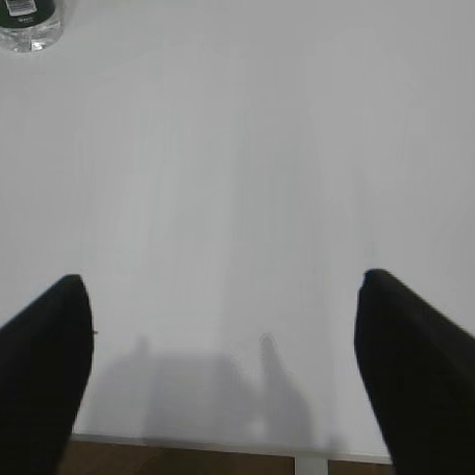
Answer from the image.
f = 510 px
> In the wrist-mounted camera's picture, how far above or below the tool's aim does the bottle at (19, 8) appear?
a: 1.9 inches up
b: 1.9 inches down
a
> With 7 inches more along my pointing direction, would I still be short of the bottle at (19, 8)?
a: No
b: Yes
b
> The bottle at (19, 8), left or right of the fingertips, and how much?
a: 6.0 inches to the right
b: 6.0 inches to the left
b
